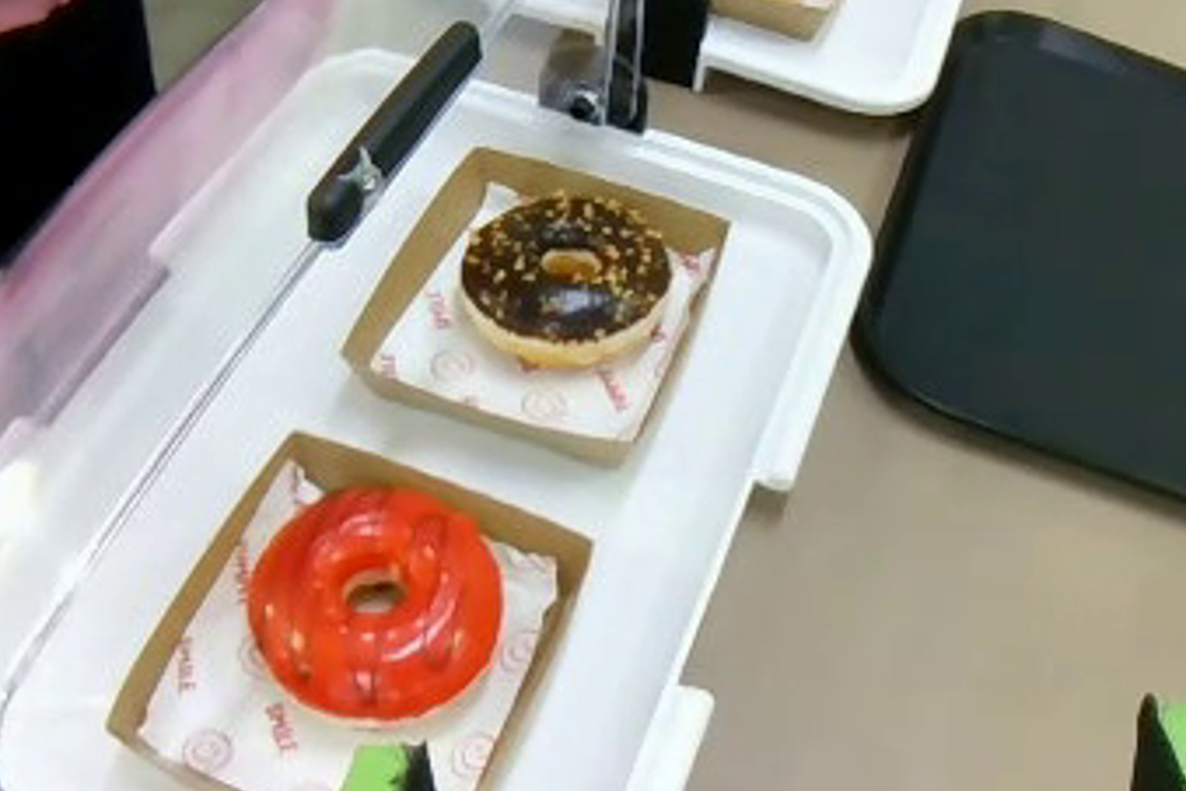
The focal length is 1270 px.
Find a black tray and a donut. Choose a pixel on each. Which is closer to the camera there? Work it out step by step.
Black tray: pixel (1114, 267), depth: about 65.3 cm
Donut: pixel (376, 596), depth: about 44.8 cm
Comparison: 44.8 < 65.3
Answer: donut
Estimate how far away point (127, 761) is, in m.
0.415
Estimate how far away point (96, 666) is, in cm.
43.6
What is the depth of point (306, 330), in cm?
55.3
